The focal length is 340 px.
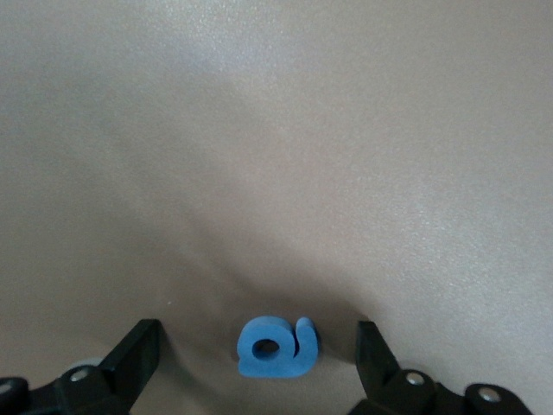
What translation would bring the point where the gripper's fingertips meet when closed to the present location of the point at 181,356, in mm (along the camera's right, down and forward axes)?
(-31, 0, -21)

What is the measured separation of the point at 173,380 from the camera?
144mm

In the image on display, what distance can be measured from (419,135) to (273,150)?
2.28 inches

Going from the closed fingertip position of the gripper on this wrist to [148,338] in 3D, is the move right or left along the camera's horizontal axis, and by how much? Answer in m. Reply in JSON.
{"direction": "left", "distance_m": 0.044}

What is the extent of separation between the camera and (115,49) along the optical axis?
0.130 metres

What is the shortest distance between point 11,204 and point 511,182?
20.4cm

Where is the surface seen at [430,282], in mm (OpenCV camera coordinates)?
(63, 29, 138)

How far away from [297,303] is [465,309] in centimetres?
7.0

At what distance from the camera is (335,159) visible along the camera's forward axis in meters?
0.133

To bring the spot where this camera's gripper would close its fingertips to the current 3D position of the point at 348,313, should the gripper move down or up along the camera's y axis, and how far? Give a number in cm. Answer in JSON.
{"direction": "up", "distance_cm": 1.9}

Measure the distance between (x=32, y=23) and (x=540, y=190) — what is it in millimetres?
211

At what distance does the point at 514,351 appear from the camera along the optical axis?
0.461ft

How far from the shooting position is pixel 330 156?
0.437 feet

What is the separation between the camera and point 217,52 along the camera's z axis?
0.425 ft

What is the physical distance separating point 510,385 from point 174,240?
155 mm

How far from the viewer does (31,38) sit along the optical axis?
0.130 metres

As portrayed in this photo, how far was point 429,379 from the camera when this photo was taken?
0.341ft

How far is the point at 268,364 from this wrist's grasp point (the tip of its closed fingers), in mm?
29

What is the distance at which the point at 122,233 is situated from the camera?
0.138 meters

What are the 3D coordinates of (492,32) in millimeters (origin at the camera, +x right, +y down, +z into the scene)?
(82, -69, 127)

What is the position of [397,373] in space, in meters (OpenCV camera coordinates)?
(0.039, 0.053, 0.110)

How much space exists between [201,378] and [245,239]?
64 mm
